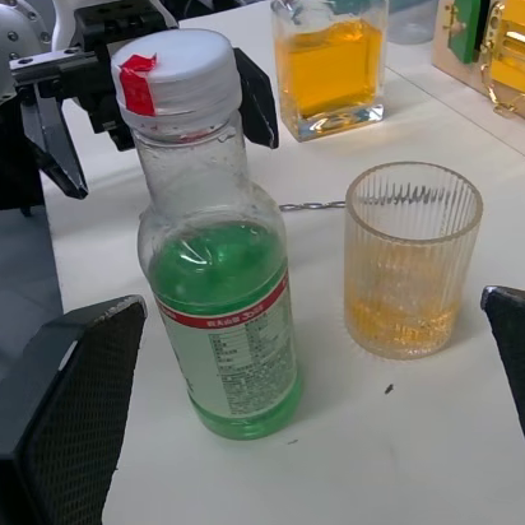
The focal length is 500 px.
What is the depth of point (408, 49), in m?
0.594
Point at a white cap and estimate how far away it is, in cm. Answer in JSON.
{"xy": [175, 78], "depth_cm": 14.0}
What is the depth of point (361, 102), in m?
0.465
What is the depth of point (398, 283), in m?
0.255
